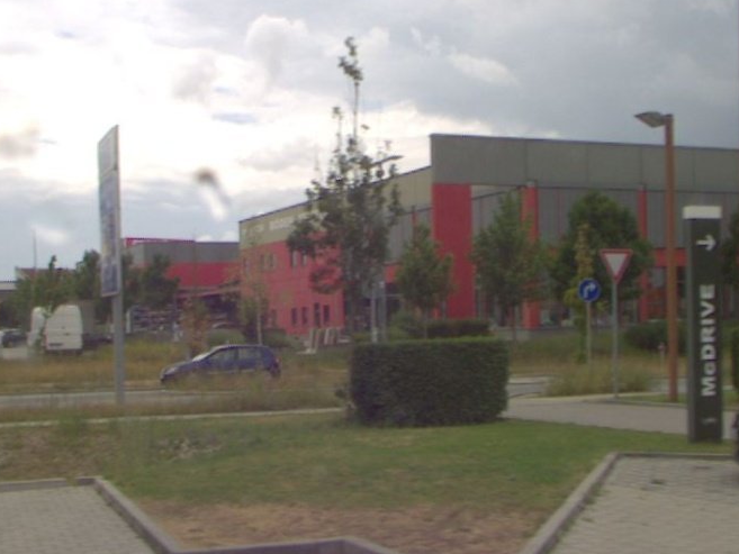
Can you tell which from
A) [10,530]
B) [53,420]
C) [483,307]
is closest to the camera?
[10,530]

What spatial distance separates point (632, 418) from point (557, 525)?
1292cm

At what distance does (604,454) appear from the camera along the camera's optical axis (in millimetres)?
13446

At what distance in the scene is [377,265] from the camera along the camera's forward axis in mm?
19248

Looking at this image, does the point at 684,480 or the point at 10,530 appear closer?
the point at 10,530

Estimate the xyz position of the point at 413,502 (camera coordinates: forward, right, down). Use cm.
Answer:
(966, 37, 192)

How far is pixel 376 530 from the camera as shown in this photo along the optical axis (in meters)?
8.48

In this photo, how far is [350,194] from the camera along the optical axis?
18.8 metres

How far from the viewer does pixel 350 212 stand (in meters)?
18.8

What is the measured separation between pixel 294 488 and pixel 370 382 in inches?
318

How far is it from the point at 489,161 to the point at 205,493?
5494 centimetres

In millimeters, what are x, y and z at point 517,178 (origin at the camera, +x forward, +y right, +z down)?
(65077, 8394, -5391)

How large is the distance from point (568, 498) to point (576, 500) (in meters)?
0.21

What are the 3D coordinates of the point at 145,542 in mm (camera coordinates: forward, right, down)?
(8570, -1788, 2031)

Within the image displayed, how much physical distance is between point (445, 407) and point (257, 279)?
104 ft

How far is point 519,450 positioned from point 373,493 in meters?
4.28

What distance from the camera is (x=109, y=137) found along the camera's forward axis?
24890 mm

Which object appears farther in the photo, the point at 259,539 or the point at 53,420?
the point at 53,420

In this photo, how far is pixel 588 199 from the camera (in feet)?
191

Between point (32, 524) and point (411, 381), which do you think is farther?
point (411, 381)

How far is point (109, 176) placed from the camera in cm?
2497

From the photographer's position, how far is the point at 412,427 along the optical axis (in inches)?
722

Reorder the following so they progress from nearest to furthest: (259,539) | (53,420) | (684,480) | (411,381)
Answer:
1. (259,539)
2. (684,480)
3. (411,381)
4. (53,420)
